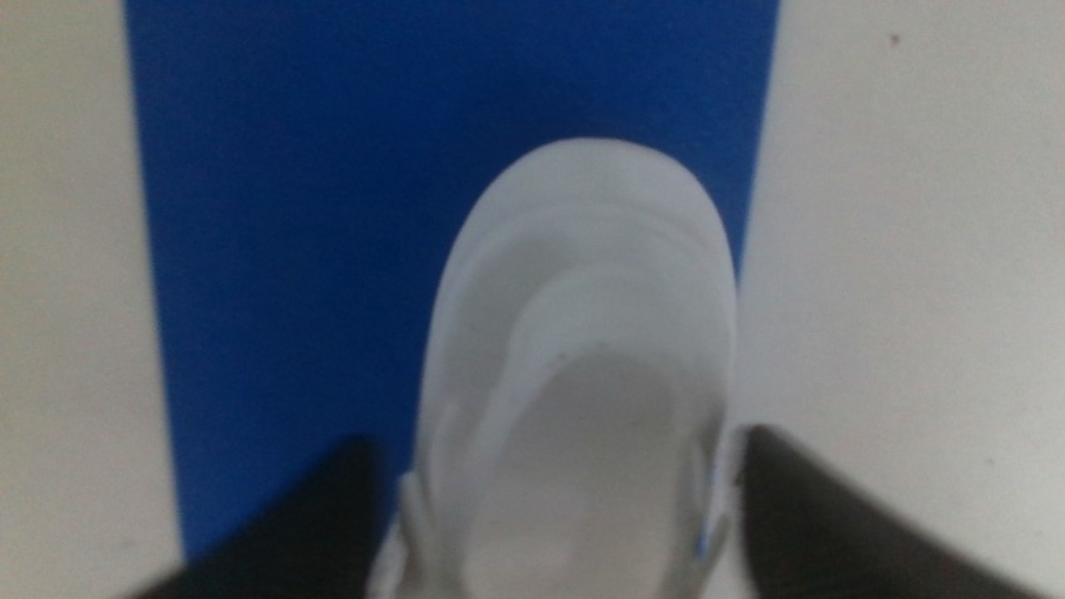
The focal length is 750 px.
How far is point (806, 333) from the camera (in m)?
0.119
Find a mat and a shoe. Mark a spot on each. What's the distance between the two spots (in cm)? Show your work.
Mat: at (300, 217), depth ≈ 11.3 cm
Shoe: at (581, 316), depth ≈ 11.4 cm
Difference in the image plane ≈ 4.5 cm
Depth difference = 11.4 - 11.3 = 0.1 cm
Distance = √(difference in the image plane² + depth difference²) = √(4.5² + 0.1²) = 4.5 cm
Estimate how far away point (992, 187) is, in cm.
11.1
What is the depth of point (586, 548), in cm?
11.9
